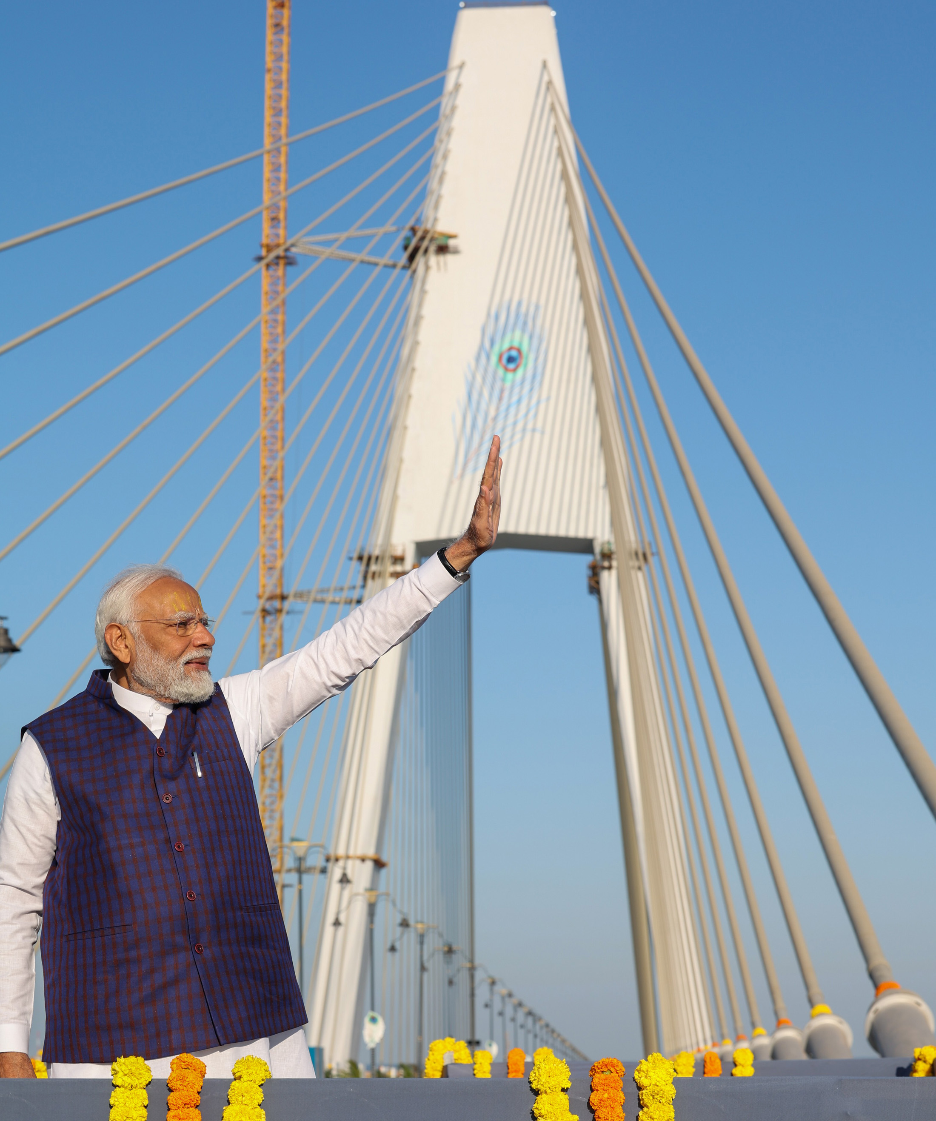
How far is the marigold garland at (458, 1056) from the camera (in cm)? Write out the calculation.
Edges: (424, 1061), (472, 1061)
Real size ≈ 14.3 cm
Size in the image = 472 - 424 = 48 px
Focal length ≈ 1360 px
Distance from the camera = focal length * real size / size in the image = 1360 * 14.3 / 48 = 405.2 cm
